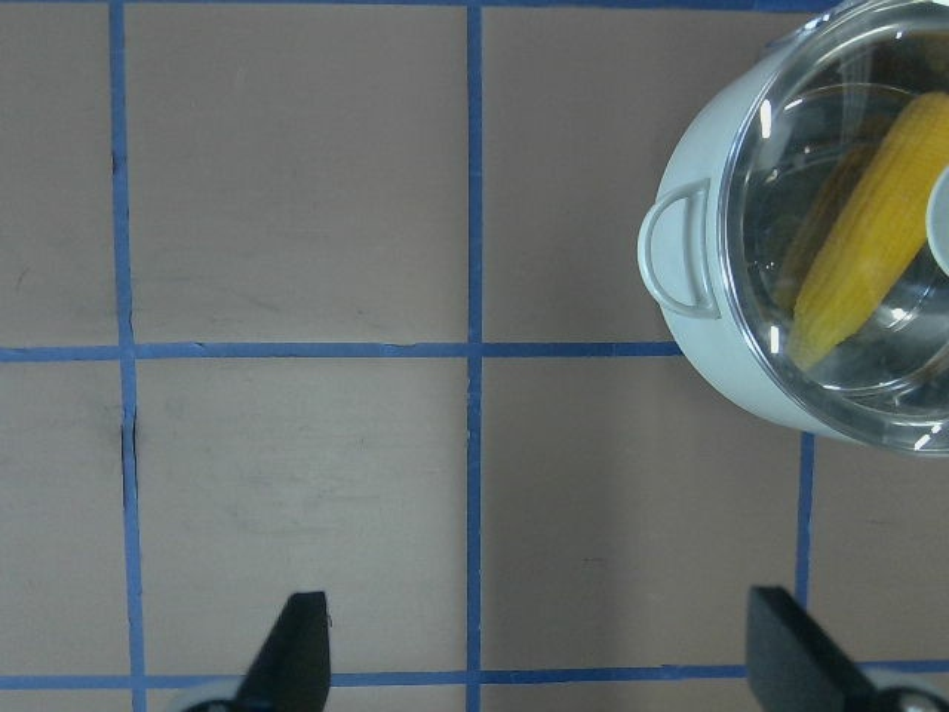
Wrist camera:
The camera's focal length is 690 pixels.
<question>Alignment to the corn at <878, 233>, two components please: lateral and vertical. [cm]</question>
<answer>right: 21.5, up: 10.4</answer>
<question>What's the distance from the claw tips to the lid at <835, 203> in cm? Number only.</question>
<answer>36.9</answer>
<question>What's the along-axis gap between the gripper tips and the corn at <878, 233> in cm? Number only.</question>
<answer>24.1</answer>
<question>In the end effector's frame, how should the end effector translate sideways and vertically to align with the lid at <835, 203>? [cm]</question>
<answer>right: 20.9, up: 12.5</answer>
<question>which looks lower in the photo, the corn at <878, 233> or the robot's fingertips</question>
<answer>the robot's fingertips</answer>
